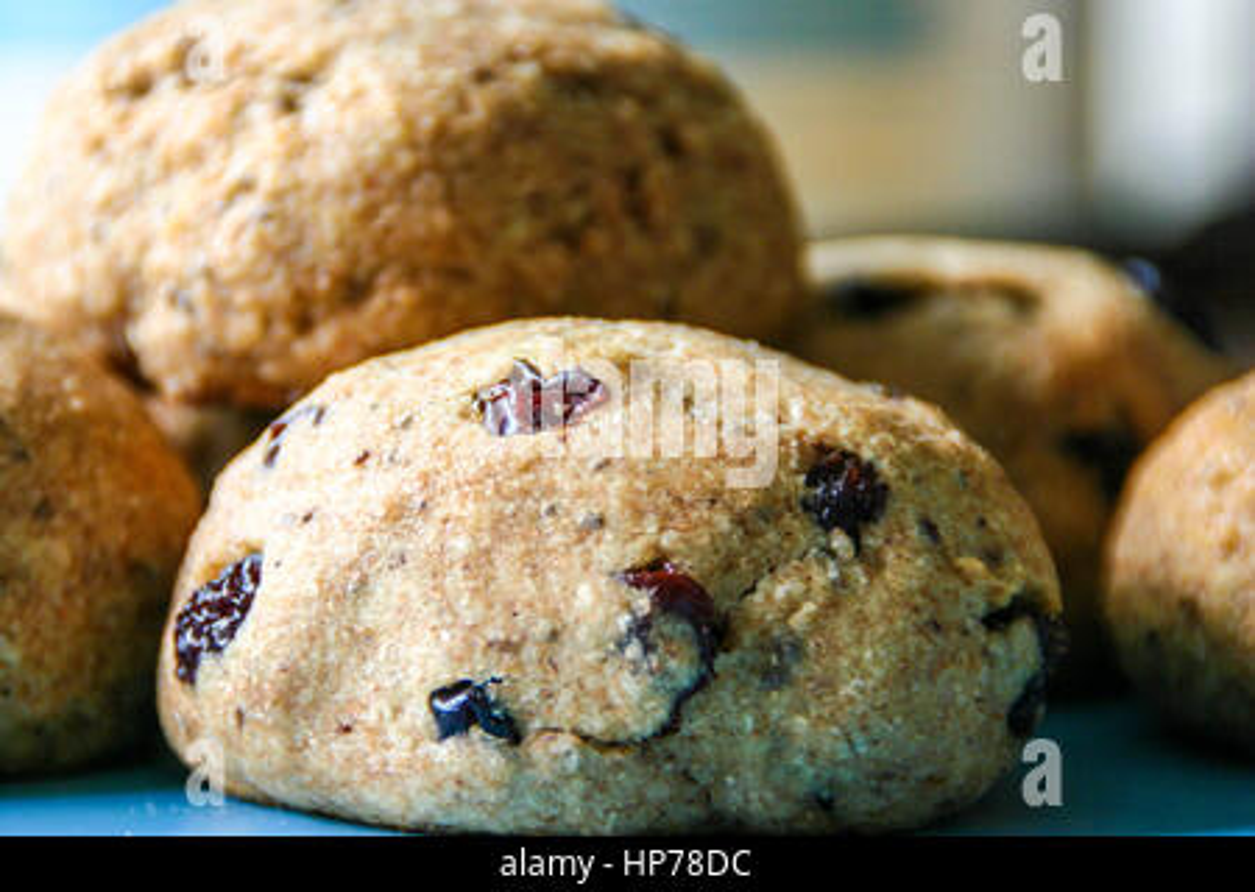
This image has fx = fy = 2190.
> What is the Euclidean distance between the dark fruit piece @ <684, 609> and point <419, 726>?
[A] 0.5 centimetres [B] 2.1 centimetres [C] 1.0 centimetres
[B]
> Please determine whether point <355, 87> is closer to the camera than the dark fruit piece @ <684, 609>.
[A] No [B] Yes
[A]
> What's the range from the camera to the scone @ <612, 597>?
[A] 31.5 centimetres [B] 65.4 centimetres [C] 15.2 centimetres [D] 135.5 centimetres
[C]
> Please tell me the depth of point <87, 151> as seen from the camera.
[A] 13.5 centimetres [B] 19.9 centimetres
[B]
